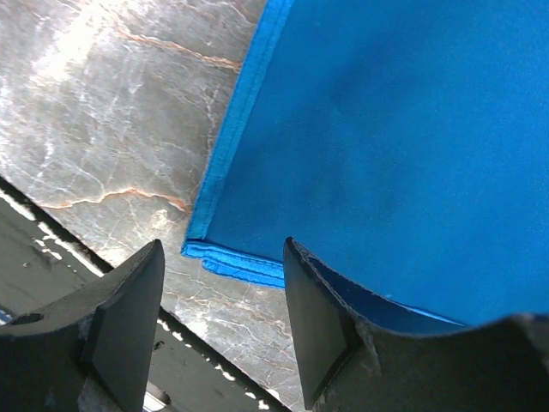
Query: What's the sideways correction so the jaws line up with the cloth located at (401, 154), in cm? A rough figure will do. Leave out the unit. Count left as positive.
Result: -7
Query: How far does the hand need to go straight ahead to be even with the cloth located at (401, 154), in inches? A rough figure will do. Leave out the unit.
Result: 1
